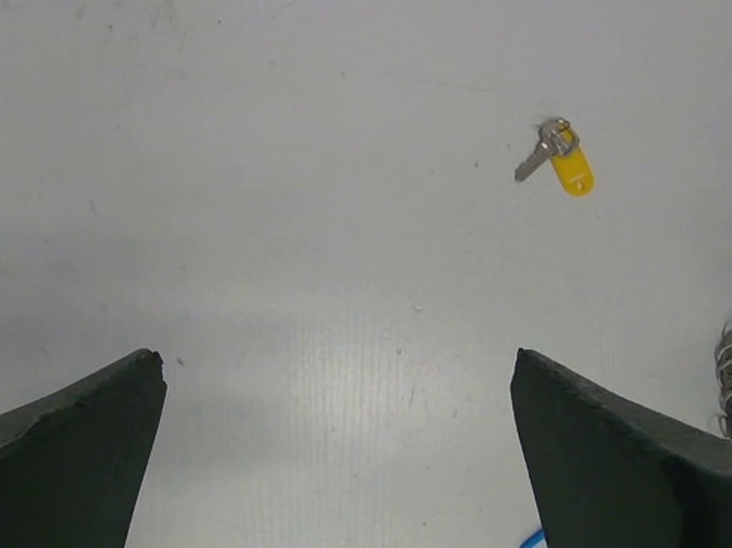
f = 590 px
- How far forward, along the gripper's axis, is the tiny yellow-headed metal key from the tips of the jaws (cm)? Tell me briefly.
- I'd say 22.9 cm.
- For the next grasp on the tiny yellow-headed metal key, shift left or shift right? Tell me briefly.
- My answer: right.
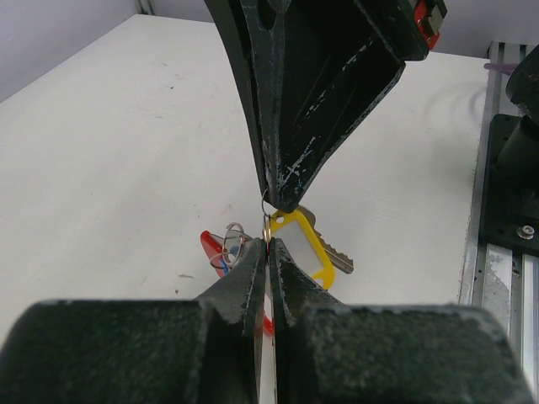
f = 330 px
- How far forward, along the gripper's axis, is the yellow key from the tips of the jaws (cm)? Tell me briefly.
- I'd say 6.5 cm.
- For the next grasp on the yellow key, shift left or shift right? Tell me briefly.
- My answer: right.
